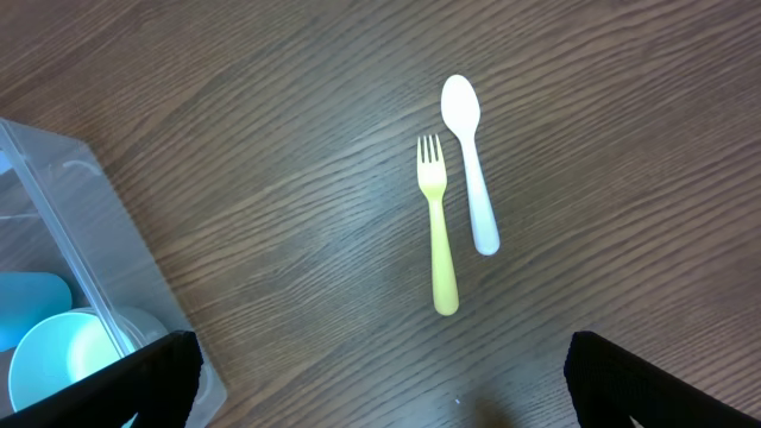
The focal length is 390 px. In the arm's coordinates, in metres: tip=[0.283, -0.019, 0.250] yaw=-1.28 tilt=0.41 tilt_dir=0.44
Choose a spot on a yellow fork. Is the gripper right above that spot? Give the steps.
Yellow fork: at (432, 170)
Where the gripper would land: (396, 244)
Offset right in the picture ≈ 0.031 m
Offset up in the picture ≈ 0.067 m
Picture right, in the arm's axes = (cos(yaw), sin(yaw)) = (cos(-1.28), sin(-1.28)) = (0.287, -0.958)
Picture up, in the arm's axes = (-sin(yaw), cos(yaw)) = (0.958, 0.287)
Move = offset right · picture right + offset up · picture up = 0.031 · (0.287, -0.958) + 0.067 · (0.958, 0.287) = (0.073, -0.010) m
Target = tip + move = (0.283, -0.019) + (0.073, -0.010) = (0.356, -0.029) m
Distance to move = √(0.073² + (-0.010)²) = 0.074 m
Lined up (within 0.02 m)? 0.074 ≥ 0.02, so no
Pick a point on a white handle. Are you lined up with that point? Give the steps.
White handle: at (482, 214)
Where the gripper would land: (396, 244)
Offset right in the picture ≈ 0.075 m
Offset up in the picture ≈ 0.029 m
Picture right, in the arm's axes = (cos(yaw), sin(yaw)) = (cos(-1.28), sin(-1.28)) = (0.287, -0.958)
Picture up, in the arm's axes = (-sin(yaw), cos(yaw)) = (0.958, 0.287)
Move = offset right · picture right + offset up · picture up = 0.075 · (0.287, -0.958) + 0.029 · (0.958, 0.287) = (0.049, -0.064) m
Target = tip + move = (0.283, -0.019) + (0.049, -0.064) = (0.332, -0.083) m
Distance to move = √(0.049² + (-0.064)²) = 0.081 m
Lined up (within 0.02 m)? 0.081 ≥ 0.02, so no
